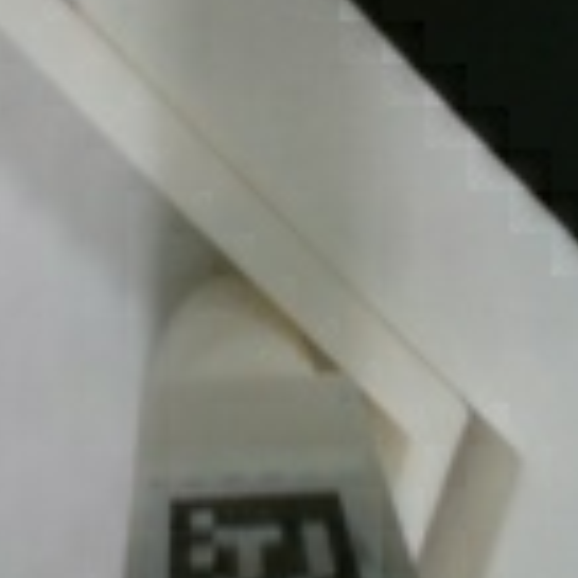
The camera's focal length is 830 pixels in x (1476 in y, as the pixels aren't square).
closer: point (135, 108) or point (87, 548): Point (135, 108)
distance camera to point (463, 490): 14 centimetres
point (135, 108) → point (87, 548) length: 5 centimetres
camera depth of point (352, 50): 12 centimetres
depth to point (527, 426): 13 centimetres
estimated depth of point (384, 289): 13 centimetres
